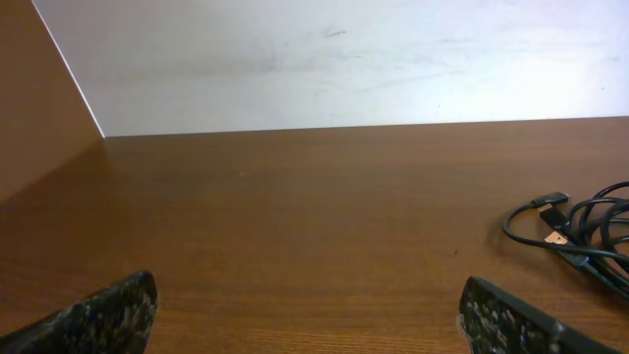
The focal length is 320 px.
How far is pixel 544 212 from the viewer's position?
1.173 ft

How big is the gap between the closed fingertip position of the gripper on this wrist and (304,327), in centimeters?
20.1

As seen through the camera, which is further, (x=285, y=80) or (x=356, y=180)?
(x=285, y=80)

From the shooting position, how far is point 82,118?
2.165 feet

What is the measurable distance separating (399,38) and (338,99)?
0.148m

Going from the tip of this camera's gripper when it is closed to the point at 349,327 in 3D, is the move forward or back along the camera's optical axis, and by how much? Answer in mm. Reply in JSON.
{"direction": "forward", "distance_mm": 173}

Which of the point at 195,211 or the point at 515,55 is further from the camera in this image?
the point at 515,55

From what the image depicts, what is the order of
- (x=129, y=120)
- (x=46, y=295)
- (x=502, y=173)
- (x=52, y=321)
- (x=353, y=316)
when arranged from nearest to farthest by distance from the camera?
(x=52, y=321)
(x=353, y=316)
(x=46, y=295)
(x=502, y=173)
(x=129, y=120)

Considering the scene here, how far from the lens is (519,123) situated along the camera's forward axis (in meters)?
0.575

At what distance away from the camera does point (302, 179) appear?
18.90 inches

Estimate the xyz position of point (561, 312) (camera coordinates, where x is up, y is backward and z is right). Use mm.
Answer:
(-111, -261, 204)

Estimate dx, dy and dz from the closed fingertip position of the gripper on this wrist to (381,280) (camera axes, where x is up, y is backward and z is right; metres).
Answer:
(-0.065, -0.212, 0.065)

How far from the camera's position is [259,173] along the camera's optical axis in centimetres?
50.7

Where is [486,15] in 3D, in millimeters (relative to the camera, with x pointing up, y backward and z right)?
(259, -503, 273)

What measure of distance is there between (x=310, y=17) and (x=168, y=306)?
1.559 feet

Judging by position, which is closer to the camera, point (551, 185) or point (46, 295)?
point (46, 295)

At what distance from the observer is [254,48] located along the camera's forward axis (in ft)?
1.883

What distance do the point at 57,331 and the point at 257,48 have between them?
579 millimetres

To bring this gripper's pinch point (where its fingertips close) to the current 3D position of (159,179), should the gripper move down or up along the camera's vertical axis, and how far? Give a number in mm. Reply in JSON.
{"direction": "up", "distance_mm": 31}

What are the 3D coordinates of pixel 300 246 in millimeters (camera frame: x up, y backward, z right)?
(-77, -359, -17)

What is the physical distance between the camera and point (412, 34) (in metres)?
0.531

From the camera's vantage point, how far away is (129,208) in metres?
0.456

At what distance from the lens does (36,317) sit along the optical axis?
0.307 metres

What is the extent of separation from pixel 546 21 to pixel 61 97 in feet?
2.866

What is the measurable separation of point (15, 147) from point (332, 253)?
57.1 cm

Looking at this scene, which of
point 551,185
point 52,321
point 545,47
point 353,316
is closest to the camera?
point 52,321

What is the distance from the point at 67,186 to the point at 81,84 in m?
0.246
